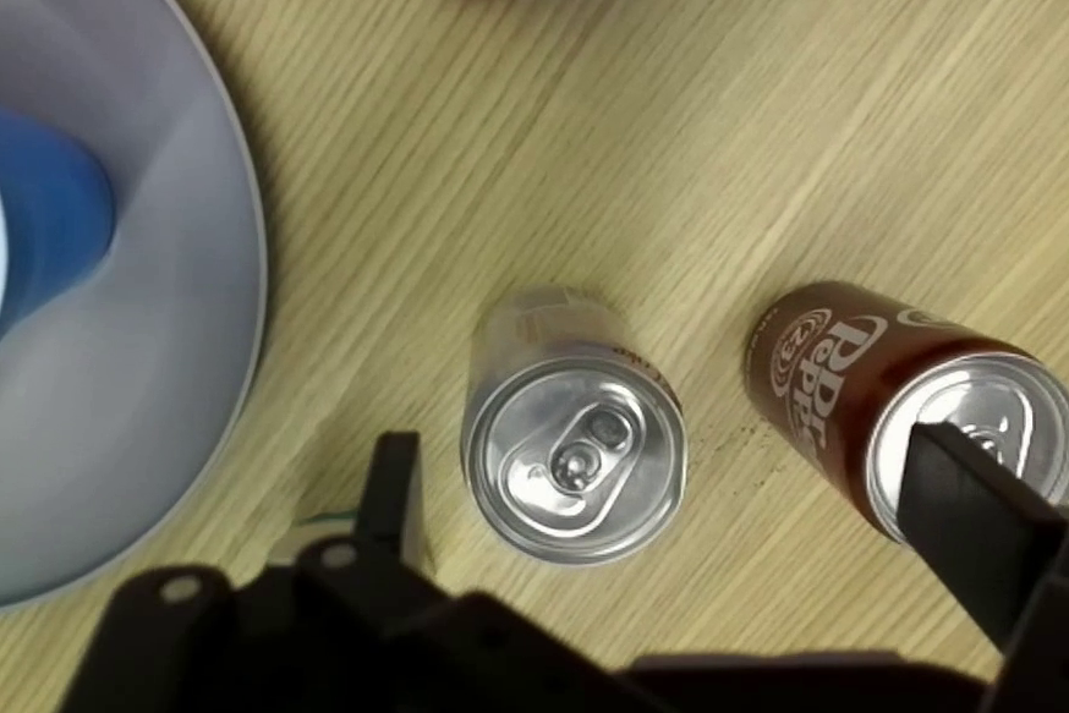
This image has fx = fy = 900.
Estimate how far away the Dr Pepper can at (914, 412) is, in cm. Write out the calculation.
True size ≈ 5.5 cm
Opposite edges: (871, 525), (949, 321)
Apparent size = √((949 − 871)² + (525 − 321)²) = 218 px
Distance = focal length × true size ÷ apparent size = 900 × 5.5 ÷ 218 = 22.7 cm
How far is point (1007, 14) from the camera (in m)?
0.292
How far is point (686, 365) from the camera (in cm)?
32.1
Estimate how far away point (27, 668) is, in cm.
34.8
